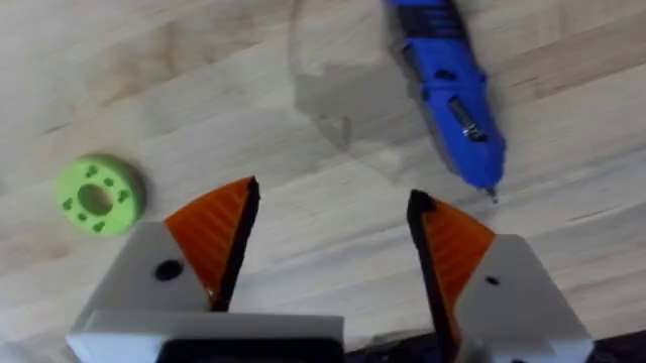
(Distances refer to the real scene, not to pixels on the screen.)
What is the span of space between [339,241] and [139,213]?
8.76 inches

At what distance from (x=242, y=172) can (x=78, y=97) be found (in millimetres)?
179

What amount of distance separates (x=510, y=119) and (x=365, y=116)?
13.6 cm

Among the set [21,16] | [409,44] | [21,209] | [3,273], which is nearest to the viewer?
[409,44]

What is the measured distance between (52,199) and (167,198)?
0.134m

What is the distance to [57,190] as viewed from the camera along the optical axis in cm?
38.9

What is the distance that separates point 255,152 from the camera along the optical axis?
14.94 inches

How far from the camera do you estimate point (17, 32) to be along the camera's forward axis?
0.351 meters

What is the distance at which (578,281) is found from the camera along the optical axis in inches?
16.18

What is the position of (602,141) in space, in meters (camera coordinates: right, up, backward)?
(0.262, 0.033, -0.352)

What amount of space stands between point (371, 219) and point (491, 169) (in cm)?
13.1

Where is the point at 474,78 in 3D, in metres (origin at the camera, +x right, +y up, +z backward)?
(0.121, 0.081, -0.303)

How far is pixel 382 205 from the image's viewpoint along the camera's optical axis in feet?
1.287

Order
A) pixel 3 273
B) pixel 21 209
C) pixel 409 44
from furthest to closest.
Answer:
1. pixel 3 273
2. pixel 21 209
3. pixel 409 44

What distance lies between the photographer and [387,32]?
12.96 inches

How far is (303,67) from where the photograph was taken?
0.345m

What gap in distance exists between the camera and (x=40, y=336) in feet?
1.628

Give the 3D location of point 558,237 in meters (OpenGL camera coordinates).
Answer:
(0.246, -0.066, -0.392)

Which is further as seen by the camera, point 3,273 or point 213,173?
point 3,273

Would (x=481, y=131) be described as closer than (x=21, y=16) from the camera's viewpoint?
Yes

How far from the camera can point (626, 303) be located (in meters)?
0.418

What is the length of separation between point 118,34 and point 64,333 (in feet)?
1.321

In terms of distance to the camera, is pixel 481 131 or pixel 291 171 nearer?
pixel 481 131
